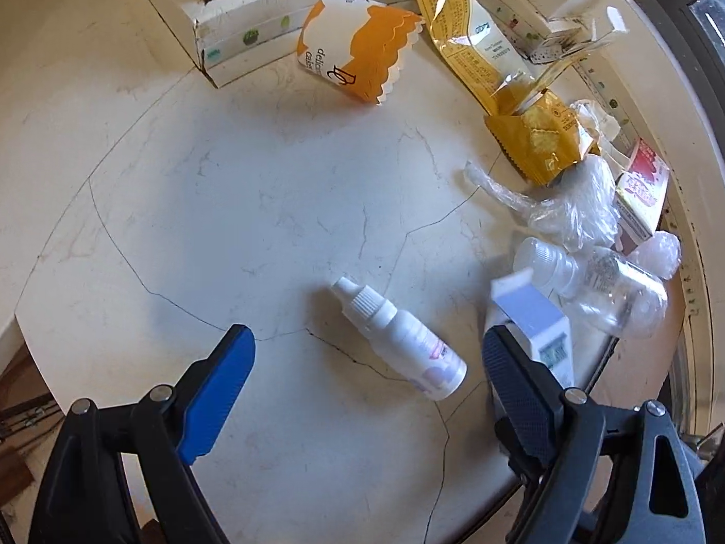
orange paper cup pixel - column 356, row 50
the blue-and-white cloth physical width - Not in view
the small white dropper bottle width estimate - 24 mm
